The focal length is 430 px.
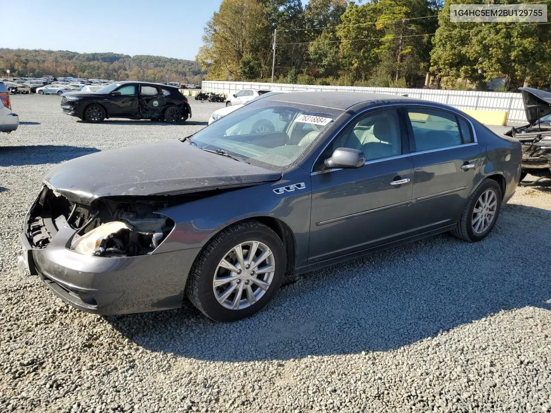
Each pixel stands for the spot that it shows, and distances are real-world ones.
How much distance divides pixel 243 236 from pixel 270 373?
2.98ft

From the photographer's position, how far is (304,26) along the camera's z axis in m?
69.4

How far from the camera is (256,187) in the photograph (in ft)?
10.2

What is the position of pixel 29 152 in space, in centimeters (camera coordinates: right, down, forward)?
(-547, -119, 948)

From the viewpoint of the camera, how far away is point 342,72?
6203 centimetres

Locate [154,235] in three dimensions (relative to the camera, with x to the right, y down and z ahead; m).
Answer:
(-0.77, 0.19, 2.71)

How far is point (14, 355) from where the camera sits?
265 cm

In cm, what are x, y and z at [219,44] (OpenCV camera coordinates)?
(-866, -2505, 6562)

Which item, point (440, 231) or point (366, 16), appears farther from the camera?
point (366, 16)

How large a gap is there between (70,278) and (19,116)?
57.9 ft

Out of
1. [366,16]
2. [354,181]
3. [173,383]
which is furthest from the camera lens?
[366,16]

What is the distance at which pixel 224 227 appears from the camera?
2893 mm

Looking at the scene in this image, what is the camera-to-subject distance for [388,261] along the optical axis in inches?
170

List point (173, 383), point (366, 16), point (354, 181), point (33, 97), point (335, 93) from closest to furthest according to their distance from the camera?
point (173, 383) < point (354, 181) < point (335, 93) < point (33, 97) < point (366, 16)

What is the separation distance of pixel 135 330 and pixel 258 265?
3.21 ft

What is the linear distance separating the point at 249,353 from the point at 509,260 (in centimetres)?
317

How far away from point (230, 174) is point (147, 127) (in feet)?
43.0

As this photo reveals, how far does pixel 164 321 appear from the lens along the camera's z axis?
3123mm

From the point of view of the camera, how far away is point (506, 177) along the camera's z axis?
5.07 m

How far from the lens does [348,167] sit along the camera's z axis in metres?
3.31

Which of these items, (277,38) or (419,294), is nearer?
(419,294)

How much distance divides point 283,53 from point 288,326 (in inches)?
2704

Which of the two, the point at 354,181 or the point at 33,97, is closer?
the point at 354,181
